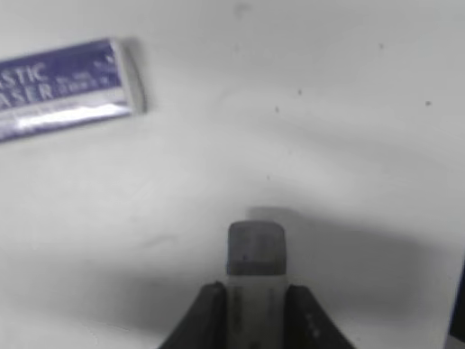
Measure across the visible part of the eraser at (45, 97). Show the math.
Actual size ~ 1.9 cm
Edges: (36, 54), (52, 131)
Size in the image = sqrt((52 - 36)**2 + (131 - 54)**2) = 79 px
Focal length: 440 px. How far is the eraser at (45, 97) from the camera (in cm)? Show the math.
Distance from the camera = focal length * actual size / size in the image = 440 * 1.9 / 79 = 10.6 cm
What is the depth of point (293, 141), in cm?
12.3
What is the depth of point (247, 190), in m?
0.125
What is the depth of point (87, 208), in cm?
12.6
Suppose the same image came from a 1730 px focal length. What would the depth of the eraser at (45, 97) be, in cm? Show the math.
Distance from the camera = focal length * actual size / size in the image = 1730 * 1.9 / 79 = 41.6 cm
